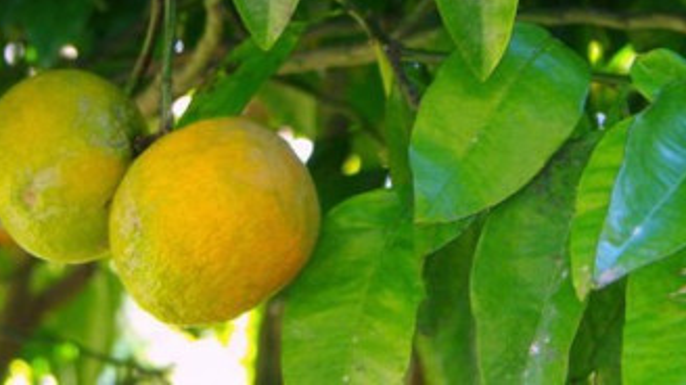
Between the point at (446, 162) and the orange fruit located at (212, 222), the distance is 3.1 inches.
Between the point at (502, 262) and the point at (624, 183), the distance is 2.8 inches.
The camera's distance to the point at (502, 262) comes out to 35.9 inches.
The camera's distance to the orange fruit located at (212, 222) comes out to 36.7 inches.
